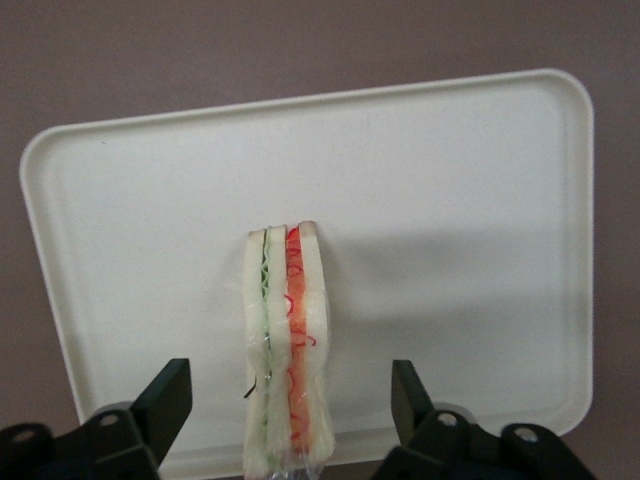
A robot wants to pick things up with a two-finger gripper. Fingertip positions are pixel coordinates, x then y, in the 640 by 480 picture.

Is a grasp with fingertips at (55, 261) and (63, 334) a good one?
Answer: No

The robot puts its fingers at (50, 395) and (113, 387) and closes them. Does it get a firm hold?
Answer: No

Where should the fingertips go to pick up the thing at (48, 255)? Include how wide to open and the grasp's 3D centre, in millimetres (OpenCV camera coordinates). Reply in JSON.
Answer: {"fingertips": [[34, 283], [78, 281]], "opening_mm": 31, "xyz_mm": [-189, 26, 273]}

